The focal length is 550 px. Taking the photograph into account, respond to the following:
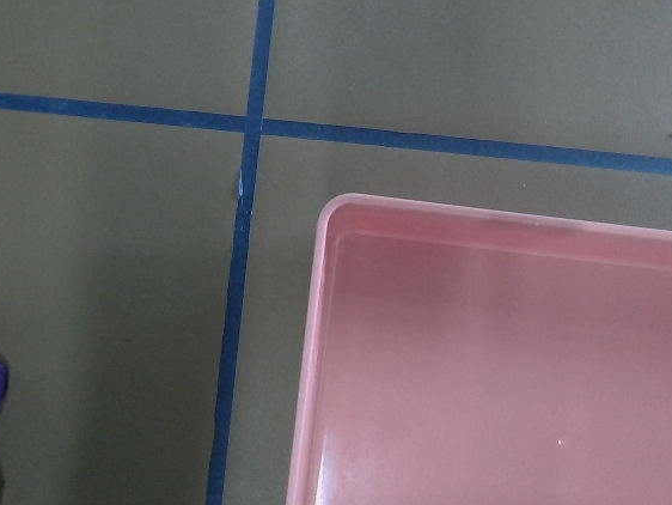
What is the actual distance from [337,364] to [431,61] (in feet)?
0.640

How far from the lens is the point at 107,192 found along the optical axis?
33.8 centimetres

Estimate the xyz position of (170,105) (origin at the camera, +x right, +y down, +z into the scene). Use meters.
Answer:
(-0.102, -0.090, 0.339)

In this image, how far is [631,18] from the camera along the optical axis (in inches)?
13.55

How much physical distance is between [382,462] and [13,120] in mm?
308

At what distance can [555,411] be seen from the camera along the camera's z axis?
0.339 m

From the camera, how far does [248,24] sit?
340mm

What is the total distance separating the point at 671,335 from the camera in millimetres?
341

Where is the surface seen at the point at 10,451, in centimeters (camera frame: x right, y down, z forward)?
(-20.0, 12.3, 33.8)

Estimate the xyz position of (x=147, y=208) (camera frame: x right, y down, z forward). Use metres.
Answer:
(-0.116, -0.027, 0.338)

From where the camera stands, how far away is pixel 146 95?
33.9 centimetres

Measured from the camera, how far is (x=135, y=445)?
1.110ft

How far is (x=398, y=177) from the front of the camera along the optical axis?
341 mm

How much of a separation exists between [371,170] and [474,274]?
0.089 metres

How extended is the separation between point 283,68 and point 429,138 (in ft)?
0.328

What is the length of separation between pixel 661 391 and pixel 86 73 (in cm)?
40.4

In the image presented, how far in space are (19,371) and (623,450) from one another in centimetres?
37.2

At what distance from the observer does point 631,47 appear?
344 mm
